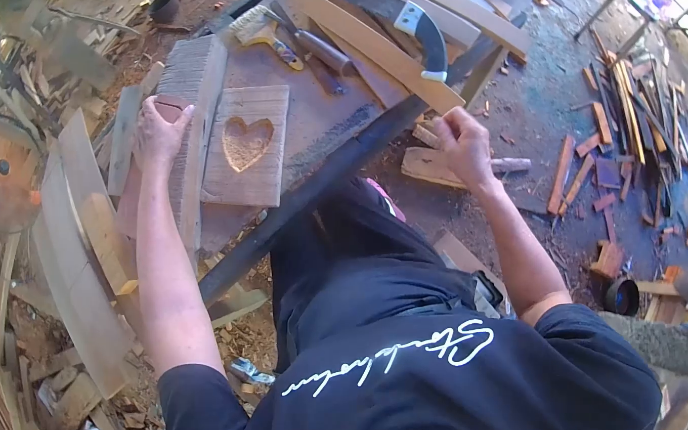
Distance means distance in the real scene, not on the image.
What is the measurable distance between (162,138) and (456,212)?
40.60 inches

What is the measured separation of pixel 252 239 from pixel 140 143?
0.822 ft

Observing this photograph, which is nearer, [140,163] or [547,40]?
[140,163]

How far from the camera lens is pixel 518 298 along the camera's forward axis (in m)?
0.377

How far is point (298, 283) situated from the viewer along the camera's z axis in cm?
53.4

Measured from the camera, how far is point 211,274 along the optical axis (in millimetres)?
535

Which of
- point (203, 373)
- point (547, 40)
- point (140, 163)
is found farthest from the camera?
point (547, 40)

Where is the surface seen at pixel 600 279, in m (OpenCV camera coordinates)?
(1.156, 0.334, 1.046)

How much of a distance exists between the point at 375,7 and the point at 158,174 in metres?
0.462

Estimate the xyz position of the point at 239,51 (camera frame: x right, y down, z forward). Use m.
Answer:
(-0.226, -0.335, 0.563)

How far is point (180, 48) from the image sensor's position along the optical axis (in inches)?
19.38

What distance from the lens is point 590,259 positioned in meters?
1.040

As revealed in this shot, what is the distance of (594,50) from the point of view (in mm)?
1141

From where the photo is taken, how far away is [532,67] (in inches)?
46.53

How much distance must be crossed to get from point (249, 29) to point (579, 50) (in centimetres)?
167.8

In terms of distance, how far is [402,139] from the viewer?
1.201 meters

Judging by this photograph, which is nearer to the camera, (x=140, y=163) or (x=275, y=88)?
(x=140, y=163)

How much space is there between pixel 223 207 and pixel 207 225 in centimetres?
4.7

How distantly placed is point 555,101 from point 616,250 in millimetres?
757

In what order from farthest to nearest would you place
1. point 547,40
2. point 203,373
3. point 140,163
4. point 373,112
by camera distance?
point 547,40, point 373,112, point 140,163, point 203,373

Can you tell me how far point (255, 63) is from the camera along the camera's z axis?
55.7cm

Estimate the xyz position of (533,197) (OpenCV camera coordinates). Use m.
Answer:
(0.779, -0.058, 1.117)

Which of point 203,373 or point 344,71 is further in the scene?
point 344,71
